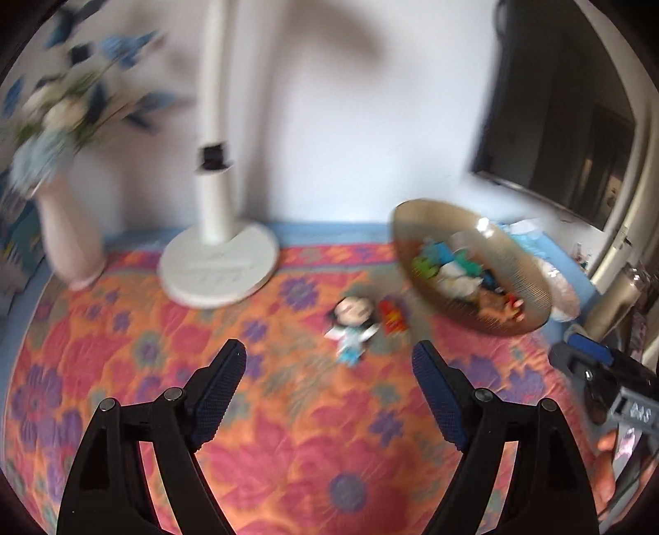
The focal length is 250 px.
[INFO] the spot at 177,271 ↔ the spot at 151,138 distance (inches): 8.2
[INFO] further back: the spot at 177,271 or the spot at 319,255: spot at 319,255
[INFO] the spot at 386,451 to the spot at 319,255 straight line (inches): 10.0
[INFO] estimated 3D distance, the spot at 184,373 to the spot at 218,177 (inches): 8.4
